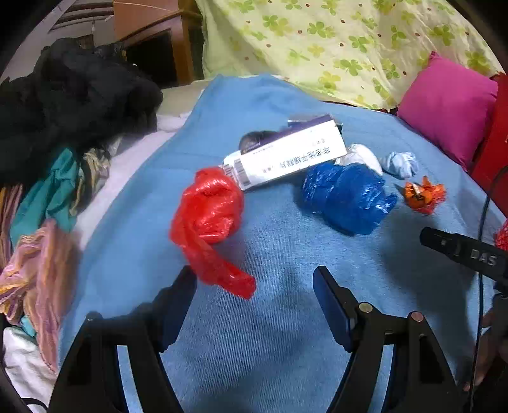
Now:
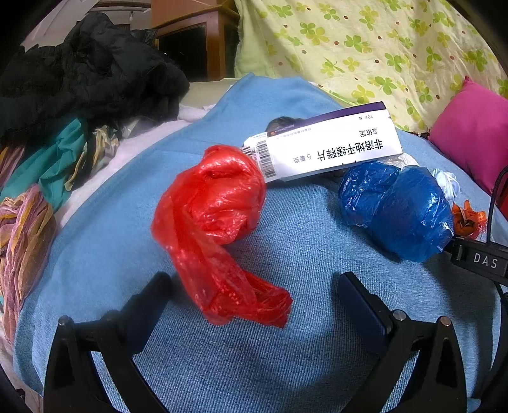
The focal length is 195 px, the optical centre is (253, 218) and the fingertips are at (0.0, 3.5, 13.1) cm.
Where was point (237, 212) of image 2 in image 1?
[226, 218]
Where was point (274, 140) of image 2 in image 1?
[246, 158]
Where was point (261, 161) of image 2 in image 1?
[238, 174]
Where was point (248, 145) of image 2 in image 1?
[226, 163]
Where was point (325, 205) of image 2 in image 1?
[292, 198]
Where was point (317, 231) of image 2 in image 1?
[286, 220]
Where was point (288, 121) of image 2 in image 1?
[255, 136]
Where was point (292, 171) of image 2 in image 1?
[262, 179]
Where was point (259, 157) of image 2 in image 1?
[236, 171]
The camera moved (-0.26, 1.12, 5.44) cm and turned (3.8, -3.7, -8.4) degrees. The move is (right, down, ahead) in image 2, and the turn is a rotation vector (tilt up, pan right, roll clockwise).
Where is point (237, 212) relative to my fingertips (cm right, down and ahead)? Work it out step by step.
In image 1: (226, 218)
Lens distortion: small
With the camera's turn undone = (226, 218) rotated by (-3.8, 3.7, 8.4) degrees = (238, 228)
Disparity in y = 228 - 212 = 16 px
Pixels from centre = 228 - 218 = 10 px
Depth = (focal length * move down - pixels from centre * move ahead) / disparity = (195 * 1.12 - 10 * 5.44) / 16 = (218.4 - 54.4) / 16 = 164 / 16 = 10.2 cm
Right of the camera = (x - centre x) * depth / focal length = (237 - 253) * 10.2 / 195 = -0.8 cm
Down from the camera = (y - centre y) * depth / focal length = (212 - 218) * 10.2 / 195 = -0.3 cm
Offset = (right, down, depth) - fingertips = (-0.8, -0.3, 10.2) - (0.0, 3.5, 13.1) = (-0.8, -3.8, -2.9) cm
If I closed now, would that point be between the fingertips? no
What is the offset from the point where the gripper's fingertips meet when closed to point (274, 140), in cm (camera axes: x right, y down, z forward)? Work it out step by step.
In image 1: (246, 158)
Lens distortion: too large to triangulate
Depth by eye ≈ 14.0 cm
Right of the camera ≈ 1.6 cm
Down from the camera ≈ -5.9 cm
Offset = (right, down, depth) - fingertips = (1.6, -5.9, 14.0) - (0.0, 3.5, 13.1) = (1.6, -9.4, 0.9) cm
If I closed now, would that point be between the fingertips? no
